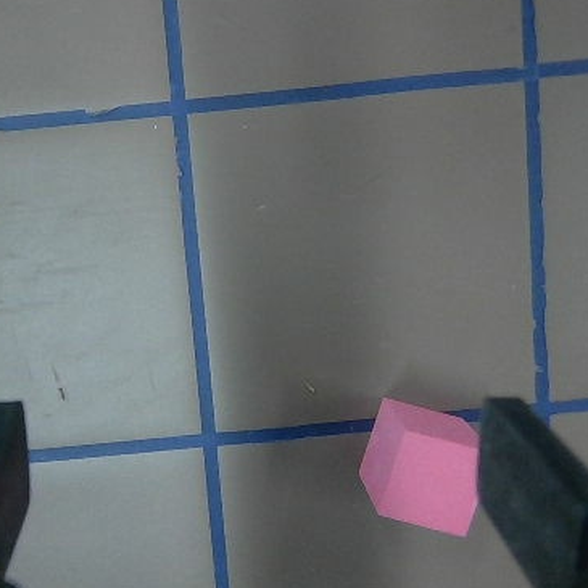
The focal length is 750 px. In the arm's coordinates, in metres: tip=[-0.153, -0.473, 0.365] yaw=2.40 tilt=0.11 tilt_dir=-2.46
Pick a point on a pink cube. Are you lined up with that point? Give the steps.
Pink cube: pixel (419, 463)
Going straight down, the gripper lands at: (219, 235)
Offset right in the picture ≈ 0.121 m
Offset up in the picture ≈ -0.137 m
Picture right, in the arm's axes = (cos(yaw), sin(yaw)) = (cos(2.40), sin(2.40)) = (-0.737, 0.675)
Picture up, in the arm's axes = (-sin(yaw), cos(yaw)) = (-0.675, -0.737)
Move = offset right × picture right + offset up × picture up = 0.121 × (-0.737, 0.675) + (-0.137) × (-0.675, -0.737) = (0.003, 0.183) m
Goal = tip + move = (-0.153, -0.473) + (0.003, 0.183) = (-0.150, -0.290) m
Length of the move = √(0.003² + 0.183²) = 0.183 m
Lined up (within 0.02 m)? 0.183 ≥ 0.02, so no
